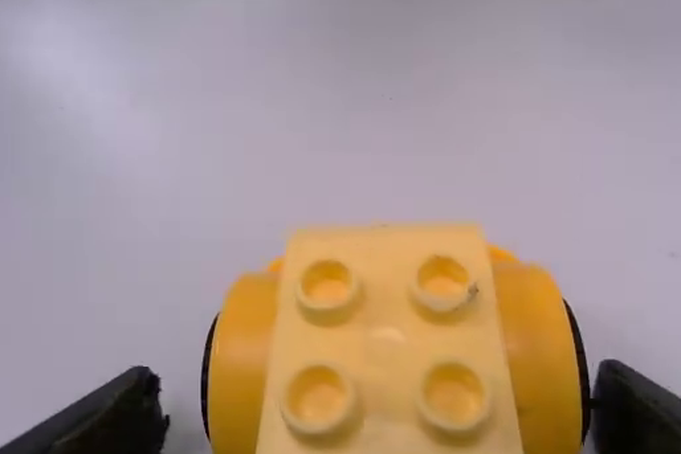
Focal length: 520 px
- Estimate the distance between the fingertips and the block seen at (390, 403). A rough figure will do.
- 3 centimeters
